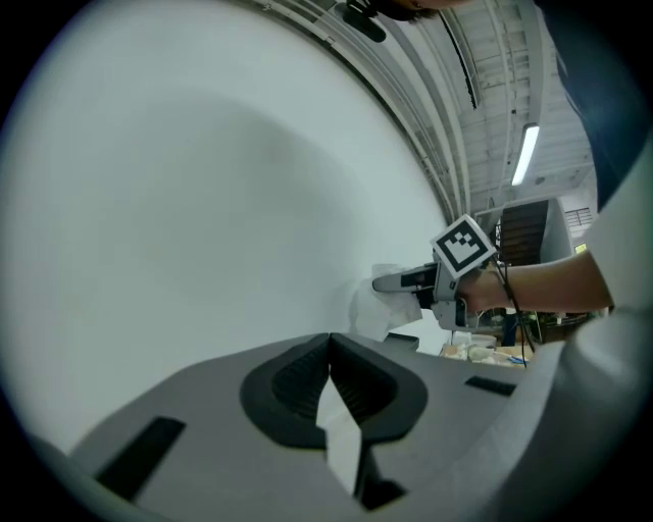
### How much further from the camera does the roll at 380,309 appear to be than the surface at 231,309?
111 mm

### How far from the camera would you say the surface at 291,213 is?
220 mm

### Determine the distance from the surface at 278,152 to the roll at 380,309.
319 mm

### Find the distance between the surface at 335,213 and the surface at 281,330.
222 mm

